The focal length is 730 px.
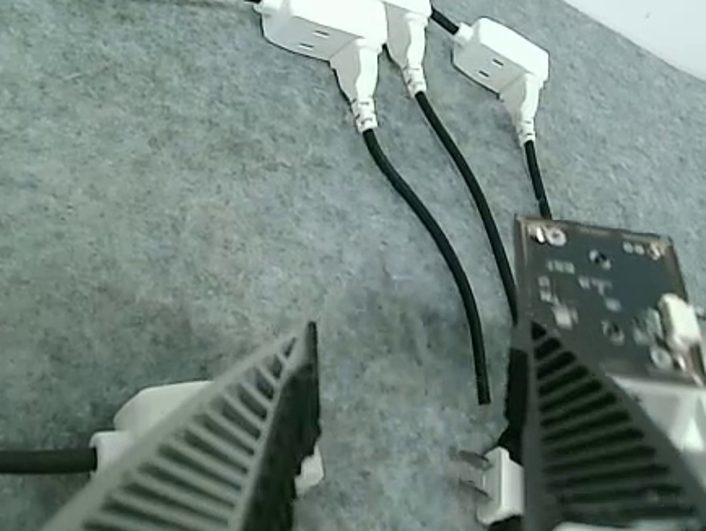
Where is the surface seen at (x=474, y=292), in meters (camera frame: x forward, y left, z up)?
(0.314, -0.052, -0.012)

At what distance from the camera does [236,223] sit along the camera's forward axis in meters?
0.26

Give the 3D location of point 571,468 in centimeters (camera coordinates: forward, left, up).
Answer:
(9.7, -2.9, -2.7)

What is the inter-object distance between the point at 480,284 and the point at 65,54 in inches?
7.28

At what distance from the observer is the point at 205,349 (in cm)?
22.4

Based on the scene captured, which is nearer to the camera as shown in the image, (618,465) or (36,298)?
(618,465)

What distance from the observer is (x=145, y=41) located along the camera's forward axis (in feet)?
0.90

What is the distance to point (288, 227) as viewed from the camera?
268 millimetres

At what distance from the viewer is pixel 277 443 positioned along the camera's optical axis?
0.10 meters

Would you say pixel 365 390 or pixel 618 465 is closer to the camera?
pixel 618 465

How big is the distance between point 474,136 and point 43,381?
0.26 metres

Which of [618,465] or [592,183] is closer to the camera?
[618,465]

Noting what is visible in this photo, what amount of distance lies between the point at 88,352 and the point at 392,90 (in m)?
0.21

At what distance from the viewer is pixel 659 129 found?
551mm

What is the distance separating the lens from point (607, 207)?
1.416ft

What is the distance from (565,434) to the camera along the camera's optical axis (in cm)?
10.3

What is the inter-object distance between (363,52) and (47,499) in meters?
0.21
